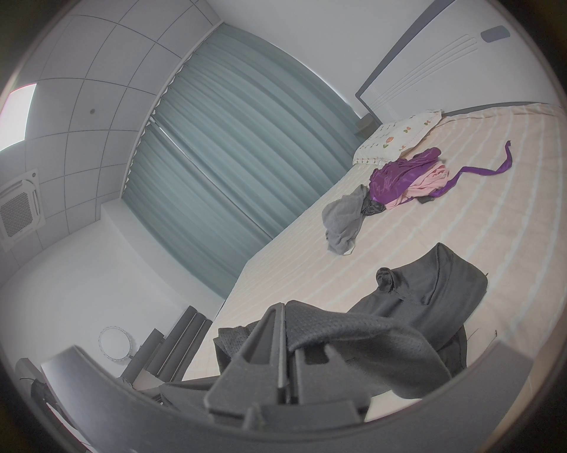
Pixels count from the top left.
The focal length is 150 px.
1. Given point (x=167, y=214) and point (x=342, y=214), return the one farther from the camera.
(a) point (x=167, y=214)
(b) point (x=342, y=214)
a
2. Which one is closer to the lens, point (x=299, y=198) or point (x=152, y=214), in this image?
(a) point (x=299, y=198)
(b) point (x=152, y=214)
a
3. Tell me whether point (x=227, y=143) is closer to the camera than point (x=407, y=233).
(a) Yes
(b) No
b
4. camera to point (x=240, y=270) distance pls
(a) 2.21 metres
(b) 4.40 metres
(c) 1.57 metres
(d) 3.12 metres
a
